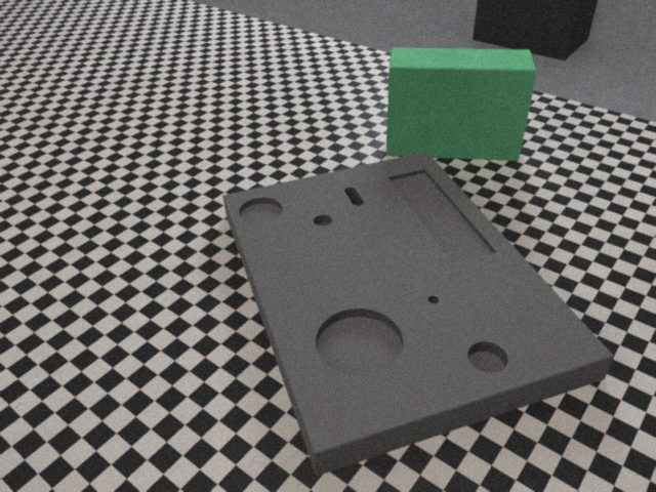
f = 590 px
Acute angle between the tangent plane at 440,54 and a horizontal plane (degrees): 0
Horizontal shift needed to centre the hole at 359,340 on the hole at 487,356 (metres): 0.057
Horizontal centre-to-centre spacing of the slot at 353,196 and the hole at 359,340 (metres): 0.113
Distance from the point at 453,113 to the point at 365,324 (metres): 0.179
